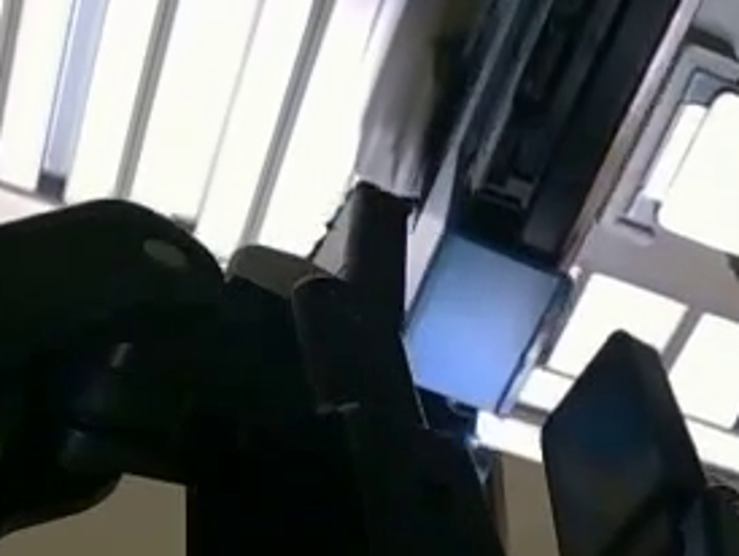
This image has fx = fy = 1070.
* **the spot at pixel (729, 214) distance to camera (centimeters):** 30.0
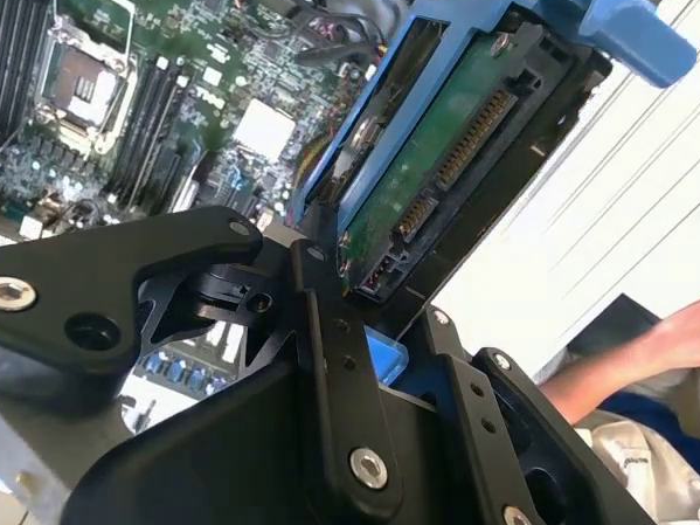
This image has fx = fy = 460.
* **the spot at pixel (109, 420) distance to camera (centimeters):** 6.6
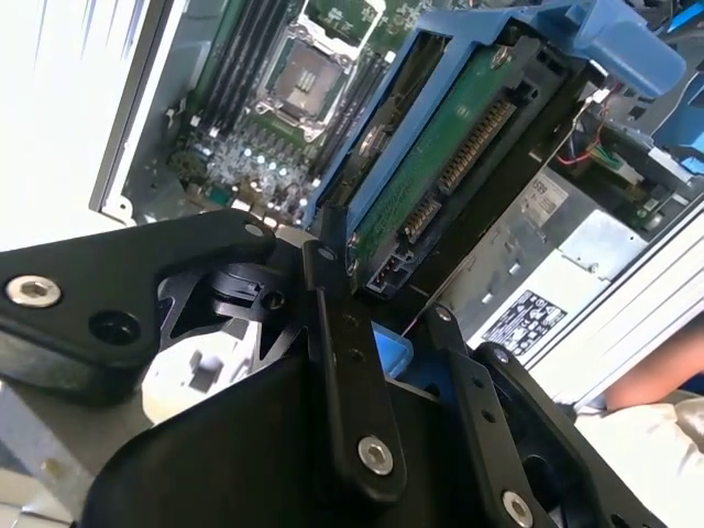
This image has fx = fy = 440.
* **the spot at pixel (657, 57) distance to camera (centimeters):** 9.0
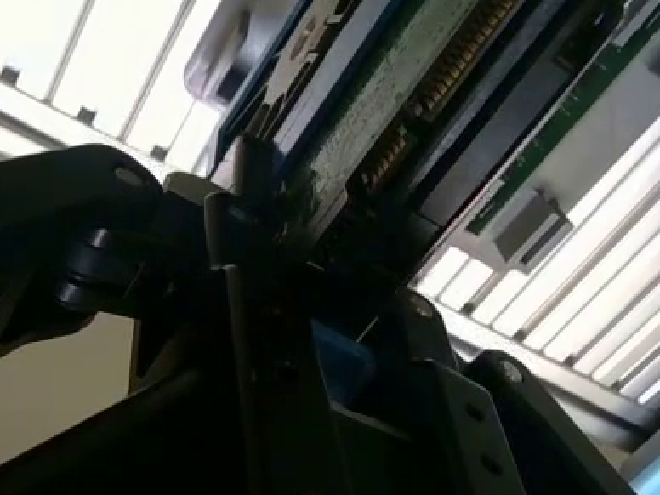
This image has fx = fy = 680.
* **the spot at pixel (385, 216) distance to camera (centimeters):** 12.0
